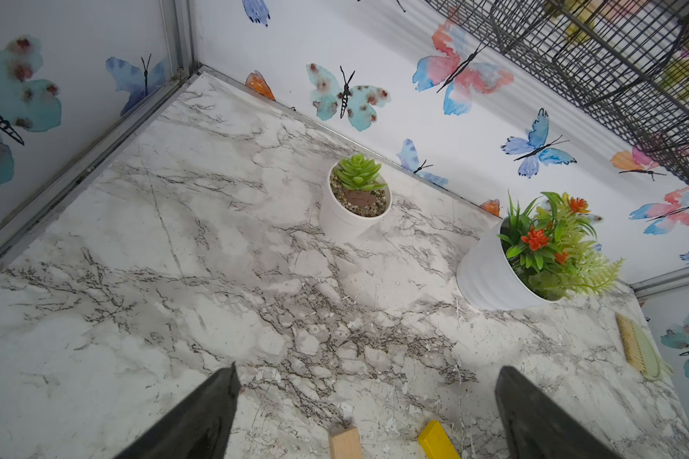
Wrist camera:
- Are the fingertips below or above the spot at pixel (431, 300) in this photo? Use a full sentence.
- The fingertips appear below the spot at pixel (431, 300) in the photo.
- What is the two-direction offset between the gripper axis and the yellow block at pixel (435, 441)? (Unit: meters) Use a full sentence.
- To line the gripper up with the yellow block at pixel (435, 441) in its own frame, it should move 0.09 meters to the right and 0.26 meters down.
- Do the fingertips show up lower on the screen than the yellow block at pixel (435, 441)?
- No.
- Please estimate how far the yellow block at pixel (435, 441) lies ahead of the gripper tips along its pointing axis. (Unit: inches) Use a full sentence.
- The forward distance from the fingertips along the gripper's pointing direction to the yellow block at pixel (435, 441) is 4 inches.
